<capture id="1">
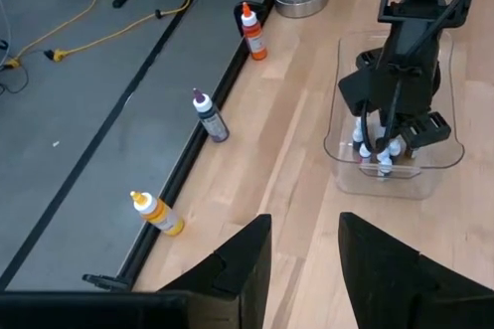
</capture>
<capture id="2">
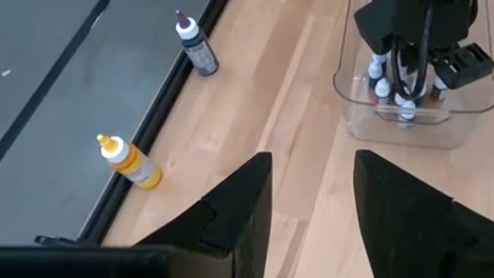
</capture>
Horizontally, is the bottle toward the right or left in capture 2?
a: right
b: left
b
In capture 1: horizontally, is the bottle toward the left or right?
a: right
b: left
b
